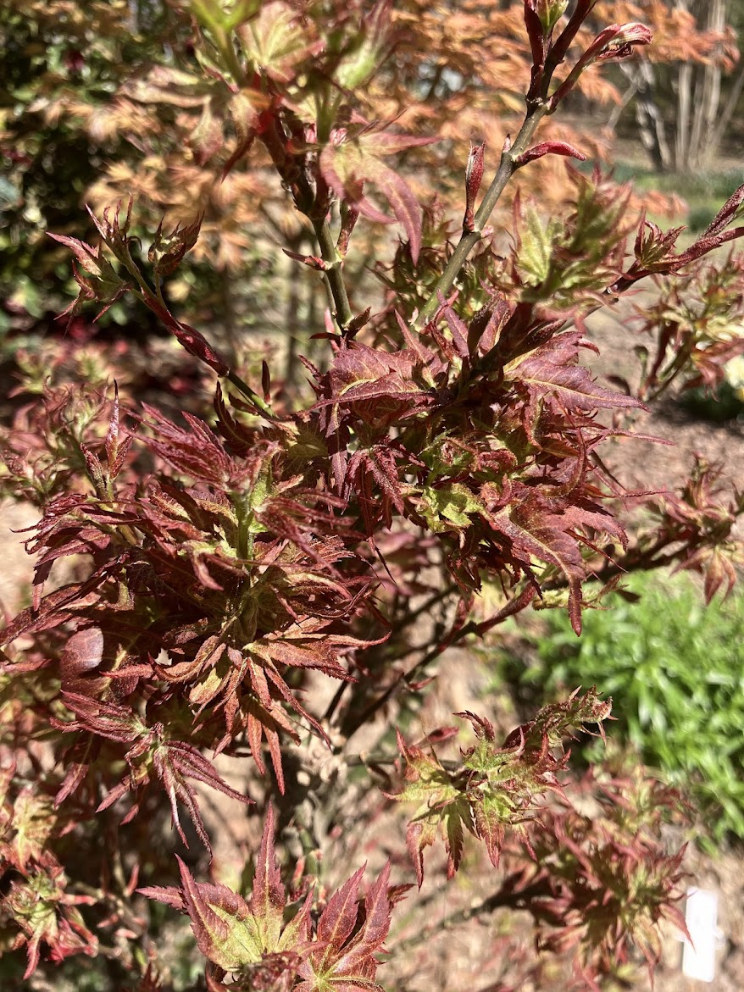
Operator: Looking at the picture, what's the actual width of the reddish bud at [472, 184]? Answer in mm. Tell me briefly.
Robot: Probably around 5 mm.
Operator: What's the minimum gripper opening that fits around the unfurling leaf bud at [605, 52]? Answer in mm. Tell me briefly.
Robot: It's about 9 mm across.
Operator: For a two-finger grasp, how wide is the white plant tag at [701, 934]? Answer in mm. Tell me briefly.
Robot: 25 mm
